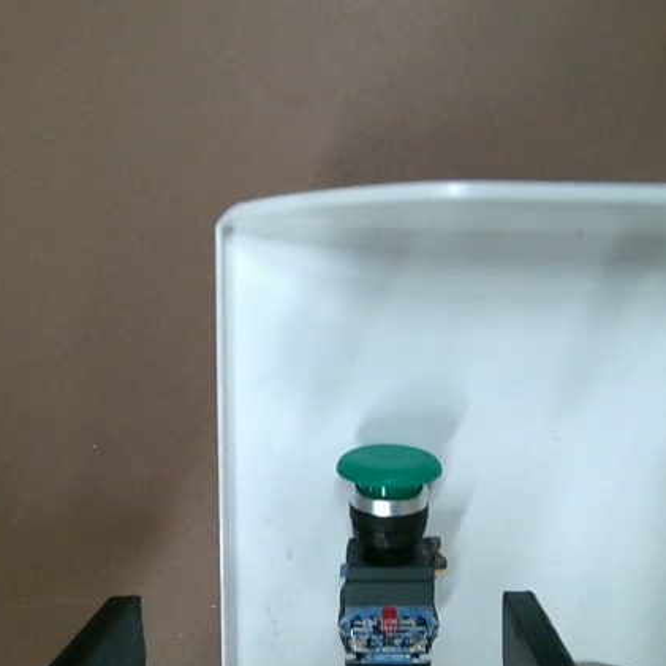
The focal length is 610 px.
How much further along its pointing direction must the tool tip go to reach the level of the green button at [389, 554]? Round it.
Around 5 cm
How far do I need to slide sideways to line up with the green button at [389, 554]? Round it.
Right 2 cm
